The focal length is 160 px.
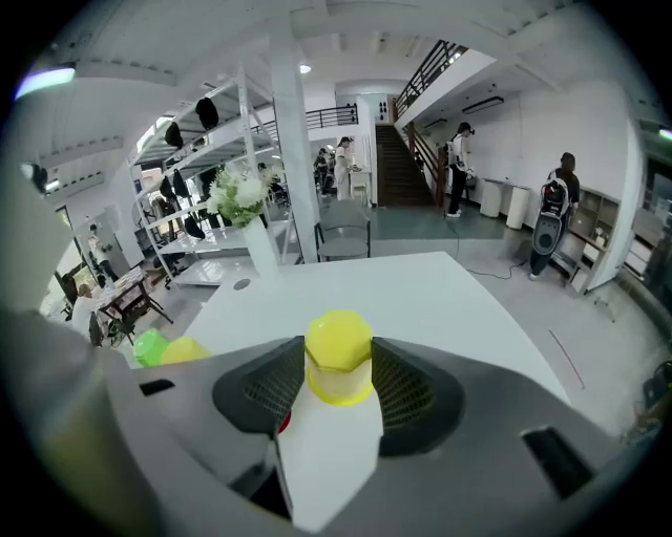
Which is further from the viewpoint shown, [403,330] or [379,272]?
[379,272]

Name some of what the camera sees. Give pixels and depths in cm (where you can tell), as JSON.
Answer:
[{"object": "upside-down yellow cup", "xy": [338, 341], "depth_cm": 11.0}, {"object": "table", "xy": [441, 304], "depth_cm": 32.2}, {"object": "staircase", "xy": [394, 169], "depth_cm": 343.1}, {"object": "railed gallery", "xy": [334, 113]}]

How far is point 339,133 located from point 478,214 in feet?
16.029

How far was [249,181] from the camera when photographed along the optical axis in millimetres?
320

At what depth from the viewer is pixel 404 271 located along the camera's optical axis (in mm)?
450

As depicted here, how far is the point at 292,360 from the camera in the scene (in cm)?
9.7

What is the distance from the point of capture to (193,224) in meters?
1.146

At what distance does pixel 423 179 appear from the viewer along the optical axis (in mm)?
3326

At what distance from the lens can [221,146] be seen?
0.853 m

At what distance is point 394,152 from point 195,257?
4955 mm

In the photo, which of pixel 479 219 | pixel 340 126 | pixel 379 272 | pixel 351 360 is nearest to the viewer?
pixel 351 360

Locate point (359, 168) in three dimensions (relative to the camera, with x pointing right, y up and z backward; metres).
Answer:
(0.422, 2.028, -3.065)

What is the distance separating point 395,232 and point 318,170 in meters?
2.927

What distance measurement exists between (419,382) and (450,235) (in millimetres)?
2234

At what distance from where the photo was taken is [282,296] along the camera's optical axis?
40.7 centimetres

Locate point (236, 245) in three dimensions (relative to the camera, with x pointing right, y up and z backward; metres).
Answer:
(-0.920, 0.159, -1.272)

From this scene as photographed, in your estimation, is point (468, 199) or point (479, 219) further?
point (468, 199)

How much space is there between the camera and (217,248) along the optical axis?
1.316 meters
